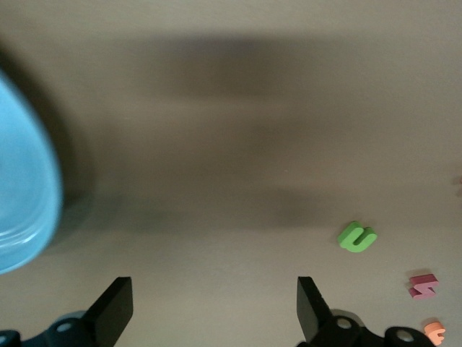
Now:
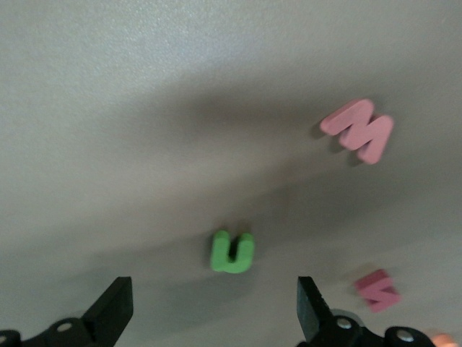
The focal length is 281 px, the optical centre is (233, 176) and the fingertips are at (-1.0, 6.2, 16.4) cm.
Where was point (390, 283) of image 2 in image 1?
[435, 282]
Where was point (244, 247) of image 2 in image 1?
[369, 237]
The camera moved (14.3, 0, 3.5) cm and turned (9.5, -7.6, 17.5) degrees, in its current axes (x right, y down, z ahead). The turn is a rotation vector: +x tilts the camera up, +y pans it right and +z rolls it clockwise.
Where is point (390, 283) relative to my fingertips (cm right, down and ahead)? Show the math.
Same point in image 1: (435, 282)
Lens distortion: small
Corrected for the turn = (435, 282) rotated by (-9.5, 7.6, -17.5) degrees = (551, 268)
Parallax in x = 551 - 390 = 161 px
Pixels from centre = 551 - 233 = 318 px
Depth = (focal length × move right - pixels from centre × move ahead) / parallax = (281 × 14.3 - 318 × 3.5) / 161 = (4018.3 - 1113) / 161 = 2905.3 / 161 = 18.0 cm
Right of the camera ≈ 10.2 cm
Down from the camera ≈ 7.0 cm
Offset = (right, down, depth) - fingertips = (10.2, 7.0, 18.0) - (-1.0, 6.2, 16.4) = (11.2, 0.8, 1.6) cm
Between the fingers? no
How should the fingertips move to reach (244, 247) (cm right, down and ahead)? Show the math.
Same point in image 1: (369, 237)
Lens distortion: small
Corrected for the turn = (369, 237) rotated by (-9.5, 7.6, -17.5) degrees = (447, 238)
Parallax in x = 447 - 244 = 203 px
Pixels from centre = 447 - 233 = 214 px
Depth = (focal length × move right - pixels from centre × move ahead) / parallax = (281 × 14.3 - 214 × 3.5) / 203 = (4018.3 - 749) / 203 = 3269.3 / 203 = 16.1 cm
Right of the camera = (x - centre x) × depth / focal length = (244 - 233) × 16.1 / 281 = 0.6 cm
Down from the camera = (y - centre y) × depth / focal length = (247 - 176) × 16.1 / 281 = 4.1 cm
Offset = (right, down, depth) - fingertips = (0.6, 4.1, 16.1) - (-1.0, 6.2, 16.4) = (1.6, -2.1, -0.3) cm
Between the fingers? no
